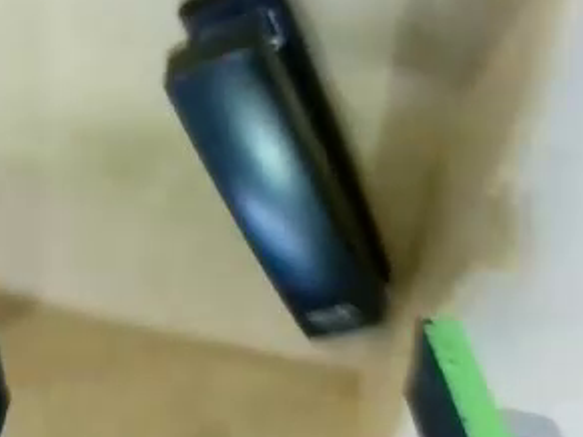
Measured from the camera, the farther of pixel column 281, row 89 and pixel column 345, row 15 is pixel column 345, row 15.
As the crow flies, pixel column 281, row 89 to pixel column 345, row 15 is 5.4 cm.
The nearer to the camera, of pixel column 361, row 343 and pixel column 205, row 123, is pixel column 205, row 123.
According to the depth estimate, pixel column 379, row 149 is 24.5 cm from the camera.
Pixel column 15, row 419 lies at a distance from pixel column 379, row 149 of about 15.6 cm.
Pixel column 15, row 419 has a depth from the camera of 23.5 cm.
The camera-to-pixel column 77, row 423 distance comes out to 24.0 cm.
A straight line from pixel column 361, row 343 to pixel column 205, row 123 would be 13.4 cm long.
